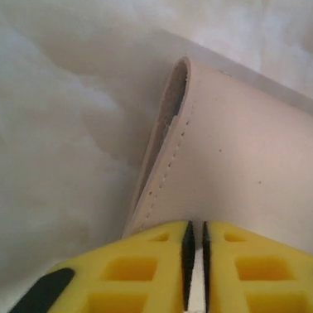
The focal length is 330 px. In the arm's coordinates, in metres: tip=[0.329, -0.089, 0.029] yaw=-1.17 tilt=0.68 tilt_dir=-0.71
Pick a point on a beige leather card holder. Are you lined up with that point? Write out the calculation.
Beige leather card holder: at (265, 172)
Where the gripper would land if it went straight down: (195, 235)
Error right in the picture: about 0.023 m
Error up in the picture: about 0.016 m
Picture right, in the arm's axes = (cos(yaw), sin(yaw)) = (cos(-1.17), sin(-1.17)) = (0.390, -0.921)
Picture up, in the arm's axes = (-sin(yaw), cos(yaw)) = (0.921, 0.390)
Move = error right * picture right + error up * picture up = 0.023 * (0.390, -0.921) + 0.016 * (0.921, 0.390) = (0.024, -0.015) m
Target = tip + move = (0.329, -0.089) + (0.024, -0.015) = (0.353, -0.104) m
Distance to move = sqrt(0.024^2 + (-0.015)^2) = 0.028 m
Lined up (within 0.02 m)? 0.028 >= 0.02, so no
